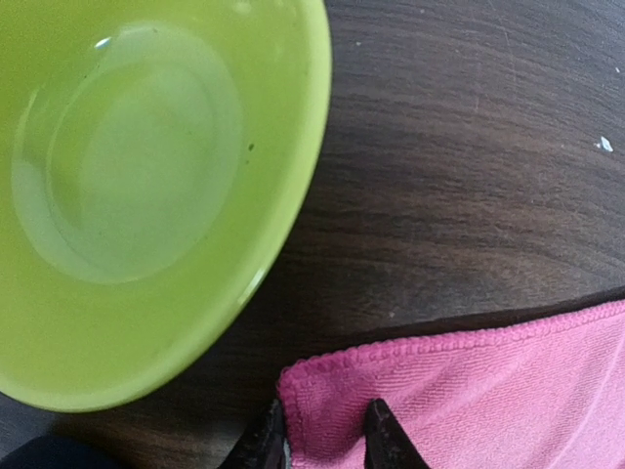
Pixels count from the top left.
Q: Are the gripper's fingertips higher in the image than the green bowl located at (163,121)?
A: no
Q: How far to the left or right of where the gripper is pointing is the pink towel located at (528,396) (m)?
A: 0.076 right
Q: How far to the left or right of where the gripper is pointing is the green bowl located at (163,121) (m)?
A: 0.047 left
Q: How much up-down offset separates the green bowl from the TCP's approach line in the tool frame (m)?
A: 0.085 up
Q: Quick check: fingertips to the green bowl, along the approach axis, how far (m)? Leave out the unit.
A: 0.026
